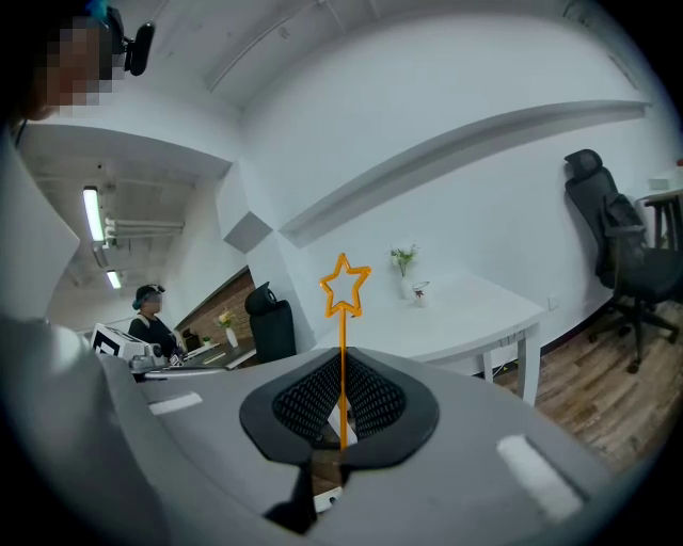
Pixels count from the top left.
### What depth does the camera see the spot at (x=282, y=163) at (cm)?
99.6 cm.

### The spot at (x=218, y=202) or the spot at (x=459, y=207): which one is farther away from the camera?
The spot at (x=218, y=202).

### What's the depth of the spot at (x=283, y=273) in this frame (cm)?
103.7 cm.

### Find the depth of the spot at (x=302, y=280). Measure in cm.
108.4 cm.

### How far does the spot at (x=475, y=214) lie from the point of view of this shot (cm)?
70.7 cm.

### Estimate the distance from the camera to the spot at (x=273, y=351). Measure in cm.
87.7 cm.

